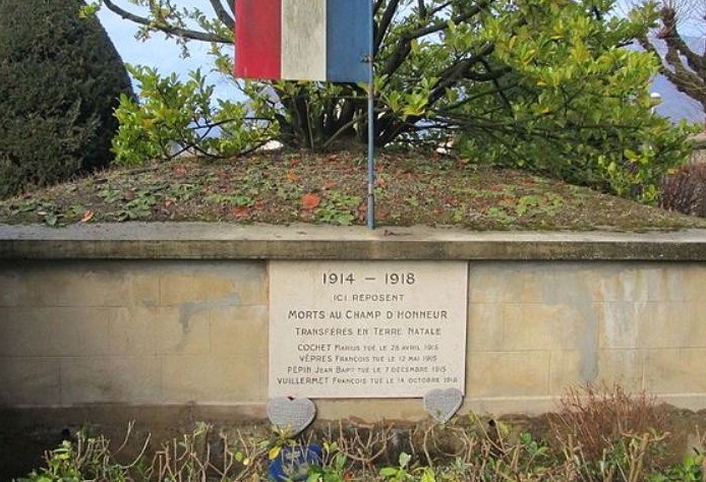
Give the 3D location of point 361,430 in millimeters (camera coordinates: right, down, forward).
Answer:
(46, 1060, 4054)

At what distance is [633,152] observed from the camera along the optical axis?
19.4 feet

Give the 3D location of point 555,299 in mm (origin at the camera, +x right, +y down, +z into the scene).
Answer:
(1169, 334, 4173)

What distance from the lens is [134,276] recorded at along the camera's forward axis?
387cm

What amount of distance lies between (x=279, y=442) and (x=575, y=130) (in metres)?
4.35

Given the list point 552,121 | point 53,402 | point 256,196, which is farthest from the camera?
point 552,121

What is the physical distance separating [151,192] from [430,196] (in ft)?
6.65

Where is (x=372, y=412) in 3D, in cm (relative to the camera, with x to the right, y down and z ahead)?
(11, 97, 412)

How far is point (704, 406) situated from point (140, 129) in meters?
4.54

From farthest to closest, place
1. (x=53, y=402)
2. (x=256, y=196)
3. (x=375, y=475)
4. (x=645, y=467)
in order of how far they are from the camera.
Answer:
(x=256, y=196) → (x=53, y=402) → (x=645, y=467) → (x=375, y=475)

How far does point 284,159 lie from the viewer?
20.3ft

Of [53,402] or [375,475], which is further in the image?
[53,402]

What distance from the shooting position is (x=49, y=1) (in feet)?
22.5

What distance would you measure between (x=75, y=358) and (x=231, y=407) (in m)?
0.90

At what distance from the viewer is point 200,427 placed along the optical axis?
2.70m

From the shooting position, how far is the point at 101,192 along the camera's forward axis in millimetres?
5089

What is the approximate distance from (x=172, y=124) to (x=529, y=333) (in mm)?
3189

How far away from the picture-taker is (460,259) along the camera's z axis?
159 inches

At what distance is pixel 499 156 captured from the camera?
655 centimetres

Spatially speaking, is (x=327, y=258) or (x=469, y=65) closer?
(x=327, y=258)

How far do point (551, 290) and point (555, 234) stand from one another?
414mm

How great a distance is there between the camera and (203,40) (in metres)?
6.35

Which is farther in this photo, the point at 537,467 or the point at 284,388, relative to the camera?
the point at 284,388
